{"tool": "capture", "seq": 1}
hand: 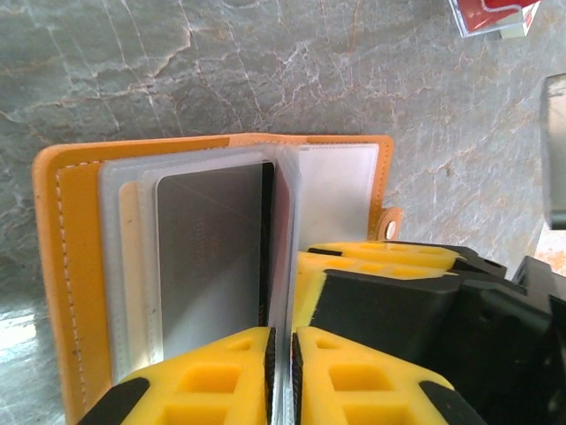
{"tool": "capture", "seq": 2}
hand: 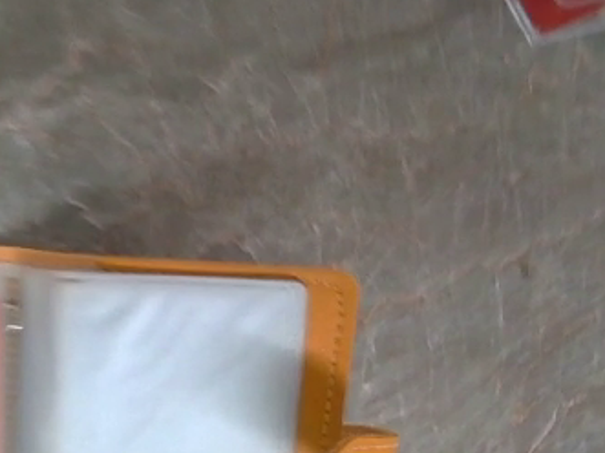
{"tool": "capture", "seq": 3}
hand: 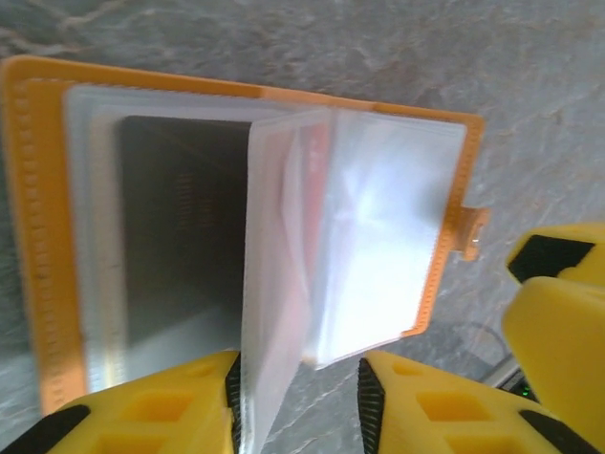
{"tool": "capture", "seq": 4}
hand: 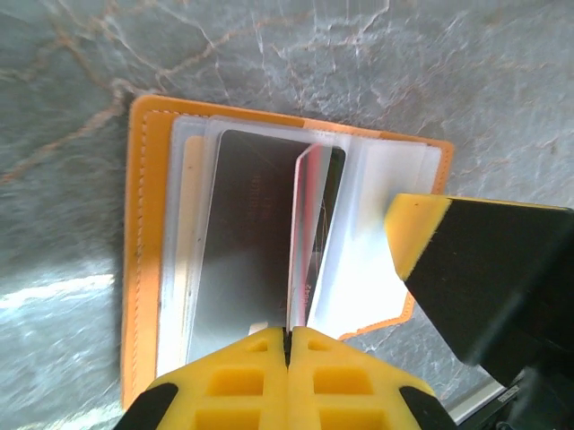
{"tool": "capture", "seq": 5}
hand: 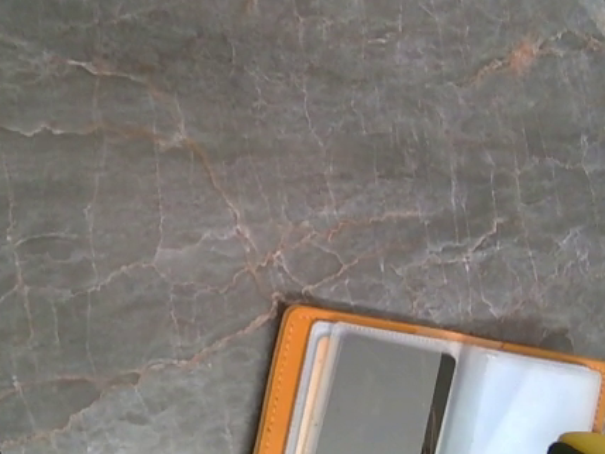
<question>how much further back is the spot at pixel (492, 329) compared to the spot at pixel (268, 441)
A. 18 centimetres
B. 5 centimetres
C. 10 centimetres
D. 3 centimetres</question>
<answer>B</answer>
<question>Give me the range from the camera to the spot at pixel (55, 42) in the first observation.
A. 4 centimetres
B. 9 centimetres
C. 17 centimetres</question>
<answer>B</answer>
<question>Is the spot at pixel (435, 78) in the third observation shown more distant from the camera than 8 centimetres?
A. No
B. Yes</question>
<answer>B</answer>
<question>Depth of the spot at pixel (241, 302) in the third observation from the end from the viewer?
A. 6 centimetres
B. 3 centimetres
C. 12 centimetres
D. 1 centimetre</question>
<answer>C</answer>
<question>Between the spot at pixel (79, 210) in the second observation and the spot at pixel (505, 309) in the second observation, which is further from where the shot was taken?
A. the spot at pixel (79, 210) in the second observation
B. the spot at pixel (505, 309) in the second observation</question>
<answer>B</answer>
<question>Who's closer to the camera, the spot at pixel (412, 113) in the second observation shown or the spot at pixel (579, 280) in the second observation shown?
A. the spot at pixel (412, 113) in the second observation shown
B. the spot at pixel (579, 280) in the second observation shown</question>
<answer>A</answer>
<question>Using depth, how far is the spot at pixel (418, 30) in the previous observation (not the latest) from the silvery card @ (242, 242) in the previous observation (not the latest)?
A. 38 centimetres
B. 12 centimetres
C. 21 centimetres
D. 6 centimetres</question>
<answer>B</answer>
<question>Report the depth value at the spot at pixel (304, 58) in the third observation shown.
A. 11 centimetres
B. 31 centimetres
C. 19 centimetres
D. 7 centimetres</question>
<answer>A</answer>
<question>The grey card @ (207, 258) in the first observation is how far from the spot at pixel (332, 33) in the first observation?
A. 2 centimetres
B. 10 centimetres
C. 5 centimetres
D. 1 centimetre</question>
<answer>B</answer>
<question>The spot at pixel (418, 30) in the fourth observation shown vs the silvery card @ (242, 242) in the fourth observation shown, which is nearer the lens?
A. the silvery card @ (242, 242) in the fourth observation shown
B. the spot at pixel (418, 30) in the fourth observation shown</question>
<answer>A</answer>
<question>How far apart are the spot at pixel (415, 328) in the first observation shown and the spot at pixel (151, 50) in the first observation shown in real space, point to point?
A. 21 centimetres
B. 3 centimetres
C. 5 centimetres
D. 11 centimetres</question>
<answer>D</answer>
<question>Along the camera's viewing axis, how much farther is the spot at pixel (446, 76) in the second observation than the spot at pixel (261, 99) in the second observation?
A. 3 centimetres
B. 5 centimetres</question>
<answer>B</answer>
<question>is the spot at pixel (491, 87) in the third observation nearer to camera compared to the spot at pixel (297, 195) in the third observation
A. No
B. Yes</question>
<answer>A</answer>
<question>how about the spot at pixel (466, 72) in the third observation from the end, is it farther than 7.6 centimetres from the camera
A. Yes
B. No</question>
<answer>A</answer>
